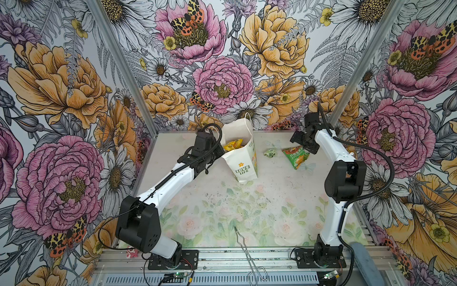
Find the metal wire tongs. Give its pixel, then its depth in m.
(252, 277), 0.719 m
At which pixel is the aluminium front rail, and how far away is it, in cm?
(257, 267), 74.2 cm
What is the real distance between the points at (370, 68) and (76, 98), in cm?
127.3
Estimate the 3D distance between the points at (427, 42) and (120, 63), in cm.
124.9
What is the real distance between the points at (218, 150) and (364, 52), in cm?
85.2
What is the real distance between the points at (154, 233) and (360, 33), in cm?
113.0
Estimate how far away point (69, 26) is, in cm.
62.1
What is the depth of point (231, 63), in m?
0.925
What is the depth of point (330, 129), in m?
0.695
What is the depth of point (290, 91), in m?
1.042
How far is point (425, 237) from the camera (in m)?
0.642
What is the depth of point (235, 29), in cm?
81.2
